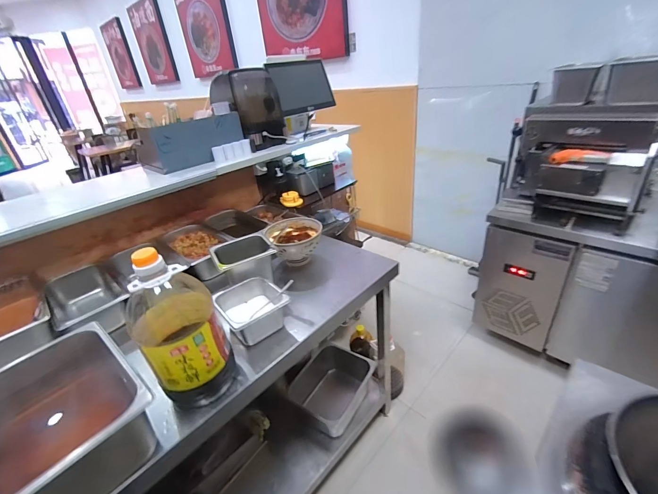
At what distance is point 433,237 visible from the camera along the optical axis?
101.28 inches

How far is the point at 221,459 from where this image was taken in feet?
3.564

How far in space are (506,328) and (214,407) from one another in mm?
1497

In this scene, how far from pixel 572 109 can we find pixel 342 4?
1.618m

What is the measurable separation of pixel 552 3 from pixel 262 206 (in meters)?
1.696

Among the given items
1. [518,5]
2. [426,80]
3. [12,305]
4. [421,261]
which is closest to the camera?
[12,305]

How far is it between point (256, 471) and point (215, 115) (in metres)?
1.359

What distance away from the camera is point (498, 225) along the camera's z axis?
55.14 inches

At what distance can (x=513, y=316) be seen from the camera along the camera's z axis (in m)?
1.553

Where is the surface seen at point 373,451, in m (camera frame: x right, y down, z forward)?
(0.187, 0.865, 1.323)

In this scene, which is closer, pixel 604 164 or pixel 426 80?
pixel 604 164

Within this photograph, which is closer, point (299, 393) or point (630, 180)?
point (630, 180)

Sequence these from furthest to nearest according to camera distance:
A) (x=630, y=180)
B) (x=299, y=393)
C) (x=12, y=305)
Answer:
1. (x=299, y=393)
2. (x=630, y=180)
3. (x=12, y=305)

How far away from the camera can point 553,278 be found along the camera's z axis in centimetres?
132.6

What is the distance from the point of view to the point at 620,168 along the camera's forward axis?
3.359ft

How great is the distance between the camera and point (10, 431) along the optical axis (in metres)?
0.537

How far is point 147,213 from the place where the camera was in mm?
1159

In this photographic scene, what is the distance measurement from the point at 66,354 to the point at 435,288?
2.186 m

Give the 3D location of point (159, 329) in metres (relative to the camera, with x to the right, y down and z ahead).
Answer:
(-0.375, 0.182, 0.691)

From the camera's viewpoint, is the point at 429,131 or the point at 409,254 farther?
the point at 409,254

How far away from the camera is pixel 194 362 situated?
1.976 ft

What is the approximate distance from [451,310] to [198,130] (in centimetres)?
195.6

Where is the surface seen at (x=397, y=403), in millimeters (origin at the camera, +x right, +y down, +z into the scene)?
(322, 731, 1462)
